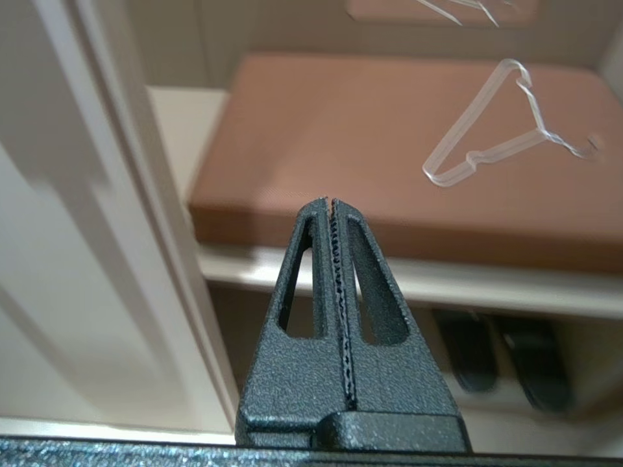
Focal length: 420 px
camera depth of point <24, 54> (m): 0.253
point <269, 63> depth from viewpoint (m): 0.789
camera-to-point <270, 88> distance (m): 0.740
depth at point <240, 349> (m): 0.911
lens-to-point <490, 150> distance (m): 0.646
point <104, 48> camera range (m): 0.257
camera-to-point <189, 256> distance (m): 0.443
